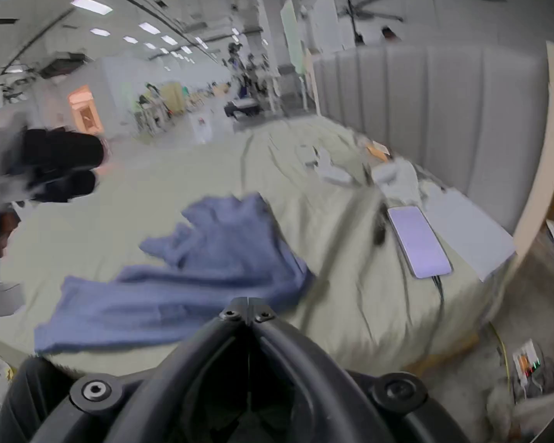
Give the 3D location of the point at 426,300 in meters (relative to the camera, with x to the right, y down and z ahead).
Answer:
(0.222, 0.117, 0.265)

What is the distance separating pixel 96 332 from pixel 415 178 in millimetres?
676

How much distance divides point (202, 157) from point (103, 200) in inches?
17.63

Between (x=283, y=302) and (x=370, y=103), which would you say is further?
(x=370, y=103)

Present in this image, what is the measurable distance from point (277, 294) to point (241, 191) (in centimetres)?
35.1

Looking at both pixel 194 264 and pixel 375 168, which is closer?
pixel 194 264

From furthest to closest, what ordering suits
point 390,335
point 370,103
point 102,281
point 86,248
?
point 370,103, point 86,248, point 102,281, point 390,335

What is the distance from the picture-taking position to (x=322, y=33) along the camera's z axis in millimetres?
2358

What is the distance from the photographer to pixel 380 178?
51.4cm

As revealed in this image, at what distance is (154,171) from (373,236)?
0.862 metres

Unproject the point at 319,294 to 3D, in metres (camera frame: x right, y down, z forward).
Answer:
(0.063, 0.105, 0.305)

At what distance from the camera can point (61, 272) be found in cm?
36.7

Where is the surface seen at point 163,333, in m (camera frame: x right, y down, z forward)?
(-0.155, 0.163, 0.259)

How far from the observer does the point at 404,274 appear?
30.7 centimetres

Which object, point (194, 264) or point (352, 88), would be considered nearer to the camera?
point (194, 264)

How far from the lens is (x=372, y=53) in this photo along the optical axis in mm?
524

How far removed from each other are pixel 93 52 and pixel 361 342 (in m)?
8.362

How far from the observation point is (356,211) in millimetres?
440

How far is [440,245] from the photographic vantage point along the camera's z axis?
328mm

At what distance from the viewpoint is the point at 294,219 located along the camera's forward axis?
451mm

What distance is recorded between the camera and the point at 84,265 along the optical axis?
1.272 feet

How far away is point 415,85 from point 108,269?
87.1cm

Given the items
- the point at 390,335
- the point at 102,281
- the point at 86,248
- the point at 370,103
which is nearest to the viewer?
the point at 390,335
